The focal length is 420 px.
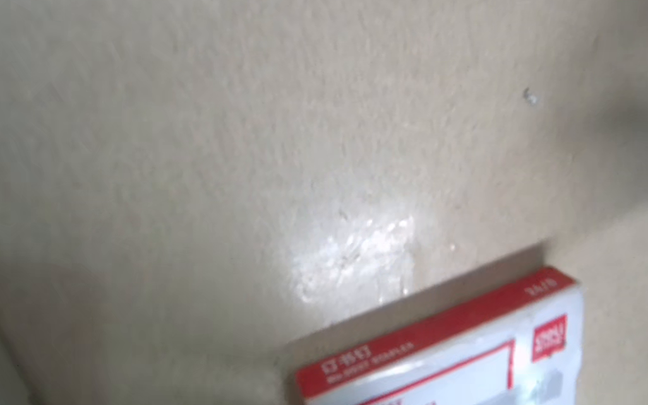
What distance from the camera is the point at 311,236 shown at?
81 millimetres

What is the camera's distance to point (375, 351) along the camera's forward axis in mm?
89

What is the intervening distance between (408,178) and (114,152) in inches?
2.04

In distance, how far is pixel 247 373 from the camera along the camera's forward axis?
0.084 m

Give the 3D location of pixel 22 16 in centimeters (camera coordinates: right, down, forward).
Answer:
(-3.9, -2.3, 5.9)

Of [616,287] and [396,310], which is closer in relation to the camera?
[396,310]

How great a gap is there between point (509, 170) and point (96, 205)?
0.264 feet

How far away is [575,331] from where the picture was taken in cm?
9.9

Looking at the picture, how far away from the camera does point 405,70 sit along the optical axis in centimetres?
7.9

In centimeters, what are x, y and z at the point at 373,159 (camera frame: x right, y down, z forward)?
(1.0, -0.7, 8.1)

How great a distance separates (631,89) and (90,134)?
0.377 feet

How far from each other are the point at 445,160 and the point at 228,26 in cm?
4.7

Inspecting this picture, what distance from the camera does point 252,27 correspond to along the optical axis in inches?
2.69

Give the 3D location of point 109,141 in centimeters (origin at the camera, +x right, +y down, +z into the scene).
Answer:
(-3.2, -0.8, 6.6)

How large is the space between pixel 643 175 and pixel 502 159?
50 mm

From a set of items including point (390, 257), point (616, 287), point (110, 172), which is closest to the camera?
point (110, 172)

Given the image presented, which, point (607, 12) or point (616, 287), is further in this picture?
point (616, 287)

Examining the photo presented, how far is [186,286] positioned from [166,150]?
22 mm

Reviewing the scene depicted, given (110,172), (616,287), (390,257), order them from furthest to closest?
(616,287), (390,257), (110,172)

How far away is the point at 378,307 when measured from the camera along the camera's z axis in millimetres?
90

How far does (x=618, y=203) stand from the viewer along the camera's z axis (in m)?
0.108

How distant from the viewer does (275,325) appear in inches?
3.28

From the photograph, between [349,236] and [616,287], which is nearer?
[349,236]
